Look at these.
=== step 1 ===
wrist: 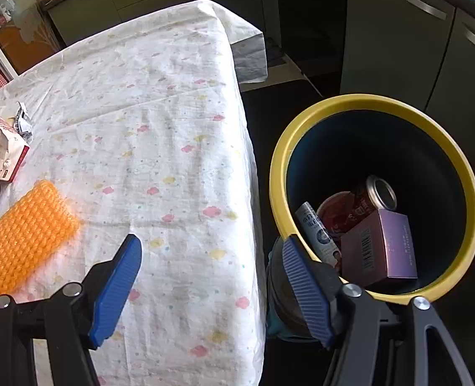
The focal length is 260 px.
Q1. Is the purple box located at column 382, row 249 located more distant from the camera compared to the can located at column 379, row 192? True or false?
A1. False.

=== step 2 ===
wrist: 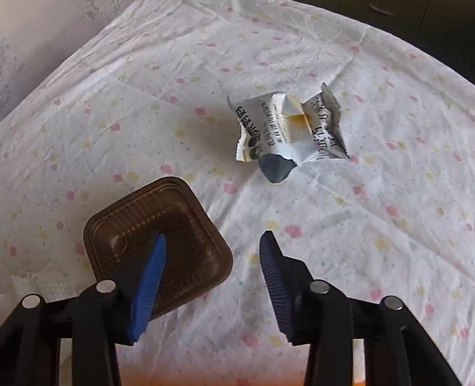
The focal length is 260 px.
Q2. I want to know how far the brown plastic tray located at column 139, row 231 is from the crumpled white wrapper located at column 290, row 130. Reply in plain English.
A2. The vector from the brown plastic tray located at column 139, row 231 to the crumpled white wrapper located at column 290, row 130 has a length of 11.3cm.

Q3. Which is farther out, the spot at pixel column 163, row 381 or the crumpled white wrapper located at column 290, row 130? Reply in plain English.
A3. Seen from the camera, of the spot at pixel column 163, row 381 and the crumpled white wrapper located at column 290, row 130 the further one is the crumpled white wrapper located at column 290, row 130.

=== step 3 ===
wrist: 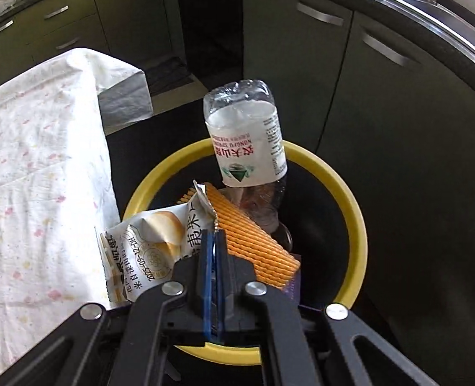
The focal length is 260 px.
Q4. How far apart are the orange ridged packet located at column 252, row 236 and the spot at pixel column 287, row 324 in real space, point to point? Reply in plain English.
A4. The direct distance between the orange ridged packet located at column 252, row 236 and the spot at pixel column 287, row 324 works out to 17.9cm.

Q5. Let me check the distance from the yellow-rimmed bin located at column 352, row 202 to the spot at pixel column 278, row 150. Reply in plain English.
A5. The yellow-rimmed bin located at column 352, row 202 and the spot at pixel column 278, row 150 are 9.2cm apart.

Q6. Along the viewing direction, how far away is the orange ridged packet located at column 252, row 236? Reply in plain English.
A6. Along the camera's viewing axis, the orange ridged packet located at column 252, row 236 is 24.6cm out.

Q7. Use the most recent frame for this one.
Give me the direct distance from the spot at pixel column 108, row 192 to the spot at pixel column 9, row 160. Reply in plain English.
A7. A string stretched from the spot at pixel column 108, row 192 to the spot at pixel column 9, row 160 would measure 13.3cm.

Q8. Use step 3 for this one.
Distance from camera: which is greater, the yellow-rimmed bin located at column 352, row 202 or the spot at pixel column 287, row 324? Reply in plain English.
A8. Between the yellow-rimmed bin located at column 352, row 202 and the spot at pixel column 287, row 324, the more distant from the lens is the yellow-rimmed bin located at column 352, row 202.

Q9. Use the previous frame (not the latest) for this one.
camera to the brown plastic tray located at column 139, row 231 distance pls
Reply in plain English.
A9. The camera's distance to the brown plastic tray located at column 139, row 231 comes out to 14.9cm.

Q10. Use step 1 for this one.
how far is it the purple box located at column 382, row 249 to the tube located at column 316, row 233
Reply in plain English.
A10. The purple box located at column 382, row 249 and the tube located at column 316, row 233 are 9.3cm apart.

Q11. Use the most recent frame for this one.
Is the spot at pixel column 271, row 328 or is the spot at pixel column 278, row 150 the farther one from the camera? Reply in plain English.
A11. Of the spot at pixel column 271, row 328 and the spot at pixel column 278, row 150, the one farther from the camera is the spot at pixel column 278, row 150.

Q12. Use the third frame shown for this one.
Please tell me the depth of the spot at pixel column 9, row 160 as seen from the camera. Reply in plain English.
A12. From where the picture was taken, the spot at pixel column 9, row 160 is about 21.0cm away.

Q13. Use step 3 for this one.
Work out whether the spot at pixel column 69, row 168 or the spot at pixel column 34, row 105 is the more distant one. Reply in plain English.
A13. Seen from the camera, of the spot at pixel column 69, row 168 and the spot at pixel column 34, row 105 the further one is the spot at pixel column 34, row 105.

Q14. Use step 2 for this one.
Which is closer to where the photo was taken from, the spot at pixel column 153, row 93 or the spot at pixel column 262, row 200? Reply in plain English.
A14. Depth-wise, of the spot at pixel column 153, row 93 and the spot at pixel column 262, row 200, the nearer is the spot at pixel column 262, row 200.

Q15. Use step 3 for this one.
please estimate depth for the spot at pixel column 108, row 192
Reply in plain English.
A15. The spot at pixel column 108, row 192 has a depth from the camera of 26.6cm.

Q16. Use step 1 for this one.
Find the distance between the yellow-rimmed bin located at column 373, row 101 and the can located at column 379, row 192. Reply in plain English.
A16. A straight line from the yellow-rimmed bin located at column 373, row 101 to the can located at column 379, row 192 would be 11.1cm long.

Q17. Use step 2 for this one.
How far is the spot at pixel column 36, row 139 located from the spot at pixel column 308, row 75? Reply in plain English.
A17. The spot at pixel column 36, row 139 and the spot at pixel column 308, row 75 are 28.1cm apart.

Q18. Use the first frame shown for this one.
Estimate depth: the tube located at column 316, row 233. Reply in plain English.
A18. The picture puts the tube located at column 316, row 233 at a depth of 30.6cm.

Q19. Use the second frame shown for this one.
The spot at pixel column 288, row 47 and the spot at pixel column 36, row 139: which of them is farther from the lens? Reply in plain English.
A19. As for the spot at pixel column 288, row 47 and the spot at pixel column 36, row 139, the farther away is the spot at pixel column 288, row 47.

